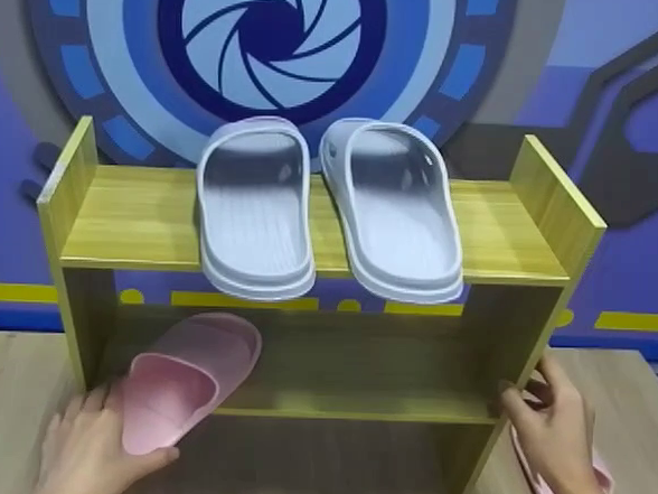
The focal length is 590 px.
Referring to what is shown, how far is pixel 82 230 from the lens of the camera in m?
0.469

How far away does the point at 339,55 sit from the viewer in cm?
67.7

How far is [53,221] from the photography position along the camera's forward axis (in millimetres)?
430

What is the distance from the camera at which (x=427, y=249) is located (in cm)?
47.9

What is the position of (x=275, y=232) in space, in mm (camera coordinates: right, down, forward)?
(-43, -12, 469)

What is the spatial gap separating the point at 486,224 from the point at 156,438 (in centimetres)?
34.5

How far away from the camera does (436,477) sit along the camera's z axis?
0.729 m

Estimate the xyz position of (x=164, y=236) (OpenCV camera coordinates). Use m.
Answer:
(-0.134, -0.009, 0.474)

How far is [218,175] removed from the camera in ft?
1.785

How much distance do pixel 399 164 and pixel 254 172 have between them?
14.4 cm

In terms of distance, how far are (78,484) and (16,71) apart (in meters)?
0.478

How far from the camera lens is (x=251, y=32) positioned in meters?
0.653

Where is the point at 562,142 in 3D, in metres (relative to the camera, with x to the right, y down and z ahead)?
(0.278, -0.124, 0.774)

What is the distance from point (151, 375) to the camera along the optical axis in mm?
552

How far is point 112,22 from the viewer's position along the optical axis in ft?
2.054
